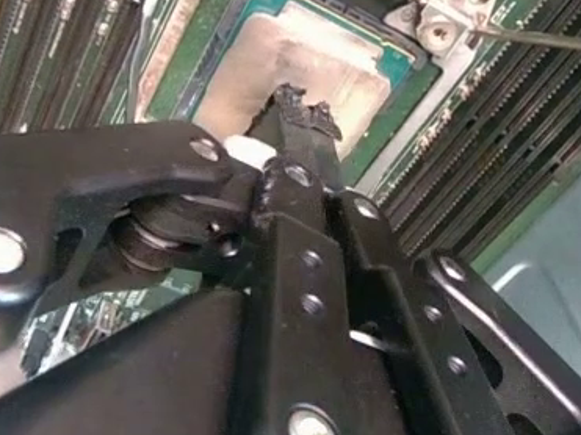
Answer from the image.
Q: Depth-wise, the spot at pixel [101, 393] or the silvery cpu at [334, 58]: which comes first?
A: the spot at pixel [101, 393]
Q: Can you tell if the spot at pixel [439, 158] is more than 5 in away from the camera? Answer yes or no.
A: yes
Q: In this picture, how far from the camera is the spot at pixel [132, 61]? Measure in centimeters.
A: 16.1 cm
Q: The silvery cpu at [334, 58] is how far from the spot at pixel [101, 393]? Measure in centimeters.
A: 11.3 cm
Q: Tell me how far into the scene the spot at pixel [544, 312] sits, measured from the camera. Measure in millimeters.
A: 187 mm
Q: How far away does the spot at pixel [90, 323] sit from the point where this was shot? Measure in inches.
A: 8.7 in
